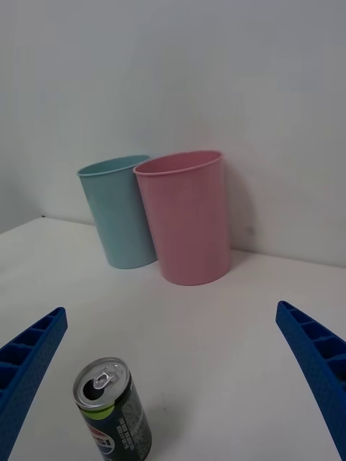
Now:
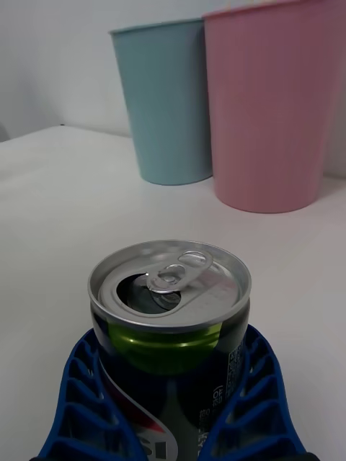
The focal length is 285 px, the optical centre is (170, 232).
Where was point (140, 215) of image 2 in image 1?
[108, 295]
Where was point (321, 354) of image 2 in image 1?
[212, 376]
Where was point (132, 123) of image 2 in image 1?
[98, 228]
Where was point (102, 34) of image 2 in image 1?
[73, 157]
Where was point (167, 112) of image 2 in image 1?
[121, 221]
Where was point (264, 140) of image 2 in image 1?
[181, 240]
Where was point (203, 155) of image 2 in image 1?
[151, 245]
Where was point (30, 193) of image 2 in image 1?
[23, 284]
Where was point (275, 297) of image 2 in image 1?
[191, 344]
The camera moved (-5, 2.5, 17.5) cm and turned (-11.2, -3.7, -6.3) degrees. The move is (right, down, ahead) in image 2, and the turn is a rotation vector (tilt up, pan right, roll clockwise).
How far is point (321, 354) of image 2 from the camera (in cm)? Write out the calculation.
Same point in image 1: (212, 376)
Lens distortion: small
Corrected for the turn = (212, 376) rotated by (11.2, 3.7, 6.3) degrees = (215, 317)
Disparity in x = 215 - 321 = -106 px
Pixels from centre = 215 - 170 = 45 px
Depth = (focal length * move right - pixels from centre * move ahead) / disparity = (285 * (-5) - 45 * 17.5) / (-106) = (-1425 - 787.5) / (-106) = -2212.5 / (-106) = 20.9 cm
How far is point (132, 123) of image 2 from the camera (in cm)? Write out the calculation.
Same point in image 1: (98, 228)
Lens distortion: small
Corrected for the turn = (98, 228) rotated by (11.2, 3.7, 6.3) degrees = (120, 165)
Disparity in y = 165 - 123 = 42 px
Pixels from centre = 165 - 232 = -67 px
Depth = (focal length * move down - pixels from centre * move ahead) / disparity = (285 * 2.5 - (-67) * 17.5) / 42 = (712.5 - (-1172.5)) / 42 = 1885 / 42 = 44.9 cm
